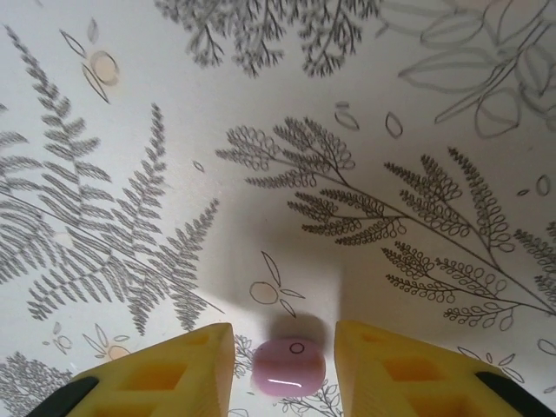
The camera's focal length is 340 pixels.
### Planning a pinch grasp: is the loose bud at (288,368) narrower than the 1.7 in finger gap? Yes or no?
Yes.

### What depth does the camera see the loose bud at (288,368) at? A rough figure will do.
9 cm.

